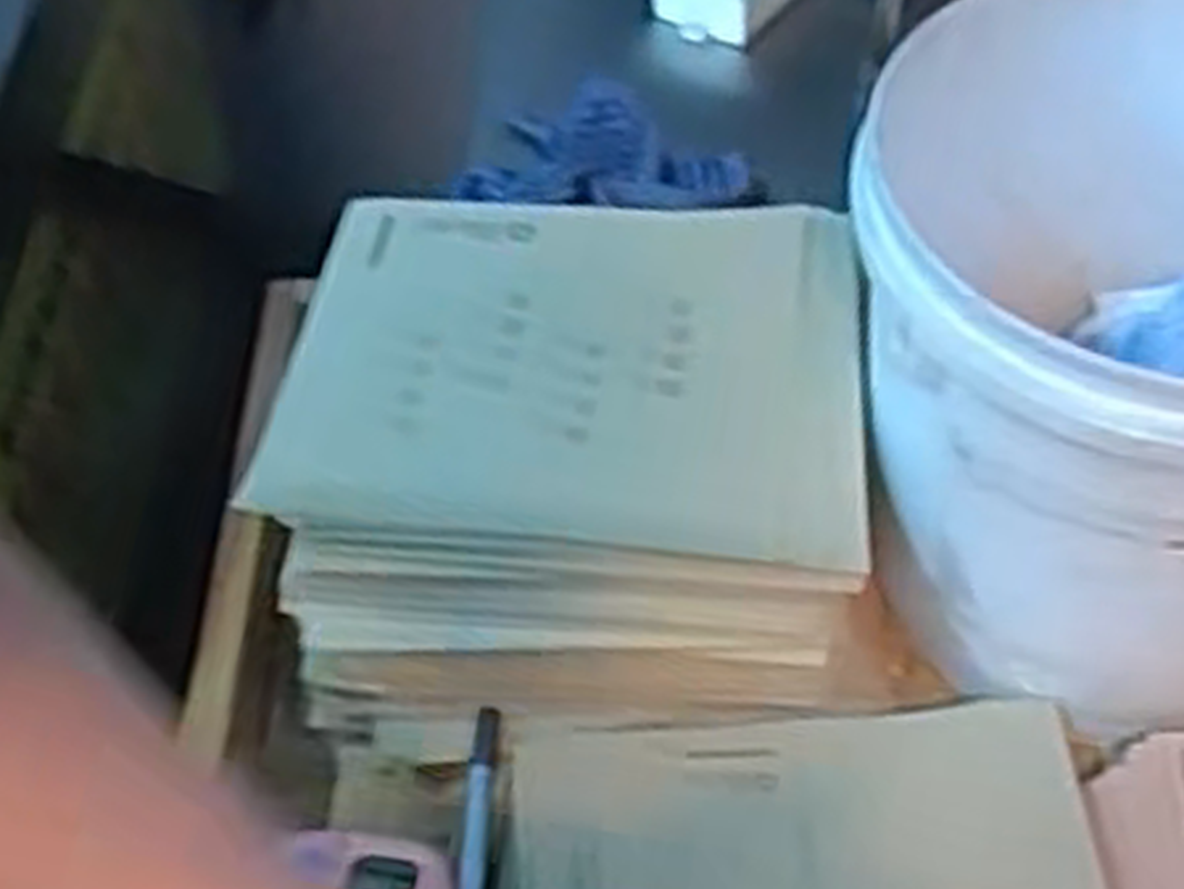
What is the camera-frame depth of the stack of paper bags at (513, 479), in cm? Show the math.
Opposite edges: (233, 491), (864, 491)
Real span parallel to the image plane ≈ 22.5 cm
Span in the image = 864 - 233 = 631 px
Focal length ≈ 1830 px
Distance = focal length * real span / span in the image = 1830 * 22.5 / 631 = 65.3 cm
